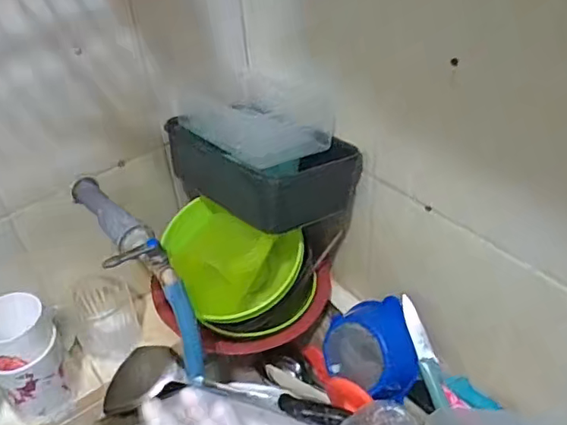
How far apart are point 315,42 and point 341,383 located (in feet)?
1.29

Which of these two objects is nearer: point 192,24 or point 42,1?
point 42,1

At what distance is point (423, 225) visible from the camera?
0.60m

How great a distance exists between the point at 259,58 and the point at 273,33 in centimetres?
3.9

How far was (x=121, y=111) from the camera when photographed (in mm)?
638

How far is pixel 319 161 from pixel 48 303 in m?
0.39

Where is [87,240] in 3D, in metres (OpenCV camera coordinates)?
(-0.257, 0.036, 0.718)

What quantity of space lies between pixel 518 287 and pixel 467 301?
3.18 inches

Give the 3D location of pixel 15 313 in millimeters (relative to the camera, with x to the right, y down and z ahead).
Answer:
(-294, 110, 603)

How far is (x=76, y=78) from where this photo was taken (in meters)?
0.59

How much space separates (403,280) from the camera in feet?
2.21

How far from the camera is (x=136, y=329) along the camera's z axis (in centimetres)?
75.5

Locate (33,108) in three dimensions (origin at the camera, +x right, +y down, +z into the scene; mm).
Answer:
(-263, -110, 577)

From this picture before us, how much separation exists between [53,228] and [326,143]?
0.35 meters

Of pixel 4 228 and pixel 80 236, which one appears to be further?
pixel 80 236

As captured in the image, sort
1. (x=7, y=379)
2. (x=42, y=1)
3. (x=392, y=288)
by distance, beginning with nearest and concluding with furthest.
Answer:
(x=42, y=1), (x=7, y=379), (x=392, y=288)

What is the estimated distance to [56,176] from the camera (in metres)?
0.63

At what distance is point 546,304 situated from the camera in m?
0.51

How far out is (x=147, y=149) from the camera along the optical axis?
689 mm

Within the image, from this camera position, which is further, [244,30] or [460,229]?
[244,30]

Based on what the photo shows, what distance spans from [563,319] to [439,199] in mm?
159

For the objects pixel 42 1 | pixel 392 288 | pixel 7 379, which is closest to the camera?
pixel 42 1

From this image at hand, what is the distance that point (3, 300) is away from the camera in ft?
1.97
